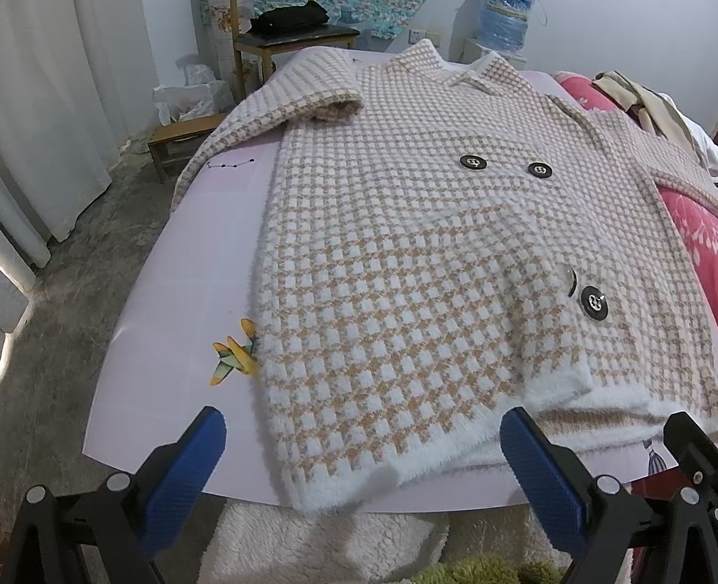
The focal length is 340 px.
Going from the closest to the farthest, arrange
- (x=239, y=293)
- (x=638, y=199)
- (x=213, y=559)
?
(x=213, y=559) < (x=239, y=293) < (x=638, y=199)

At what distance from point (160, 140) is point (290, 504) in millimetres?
1228

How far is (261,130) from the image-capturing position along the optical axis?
1.105 feet

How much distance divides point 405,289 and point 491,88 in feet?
1.505

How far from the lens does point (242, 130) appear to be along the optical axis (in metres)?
0.331

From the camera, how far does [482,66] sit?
49.2 centimetres

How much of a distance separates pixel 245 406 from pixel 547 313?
180 mm

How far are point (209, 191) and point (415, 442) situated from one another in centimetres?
27.6

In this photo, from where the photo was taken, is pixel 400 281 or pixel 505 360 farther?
pixel 400 281

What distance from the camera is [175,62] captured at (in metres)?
1.217

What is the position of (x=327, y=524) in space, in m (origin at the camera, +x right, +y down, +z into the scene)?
(-0.016, 0.120, 0.146)

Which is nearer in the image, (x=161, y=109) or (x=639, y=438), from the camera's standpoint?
(x=639, y=438)

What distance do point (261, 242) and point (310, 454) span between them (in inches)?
6.48

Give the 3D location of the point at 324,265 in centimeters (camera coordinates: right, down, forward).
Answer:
(-2.2, -1.7, 22.1)

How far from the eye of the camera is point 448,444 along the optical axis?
150 millimetres

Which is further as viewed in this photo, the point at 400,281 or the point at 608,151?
the point at 608,151

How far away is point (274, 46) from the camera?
0.919 meters

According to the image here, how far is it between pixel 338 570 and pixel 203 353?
0.503 feet

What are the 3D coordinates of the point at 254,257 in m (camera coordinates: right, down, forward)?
(-0.078, -0.027, 0.246)

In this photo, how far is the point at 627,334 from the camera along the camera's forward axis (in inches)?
7.14

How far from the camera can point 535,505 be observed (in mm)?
72

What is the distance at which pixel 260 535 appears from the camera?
14.3cm

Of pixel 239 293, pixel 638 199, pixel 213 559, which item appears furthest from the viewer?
pixel 638 199
